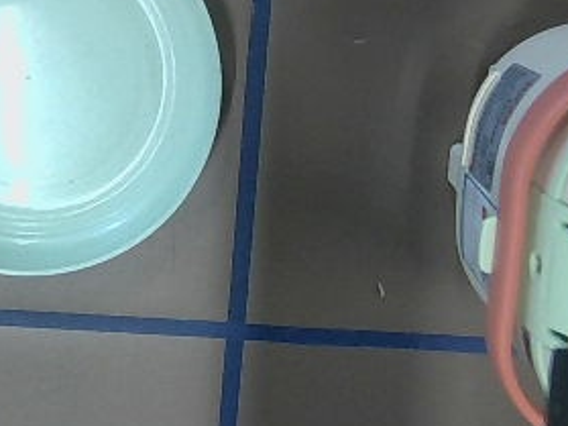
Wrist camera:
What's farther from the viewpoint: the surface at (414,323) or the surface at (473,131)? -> the surface at (414,323)
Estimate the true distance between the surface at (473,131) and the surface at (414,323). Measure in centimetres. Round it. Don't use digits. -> twelve centimetres
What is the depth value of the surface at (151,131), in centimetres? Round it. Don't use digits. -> forty-nine centimetres
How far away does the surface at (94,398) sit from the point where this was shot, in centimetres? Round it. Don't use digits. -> fifty-two centimetres
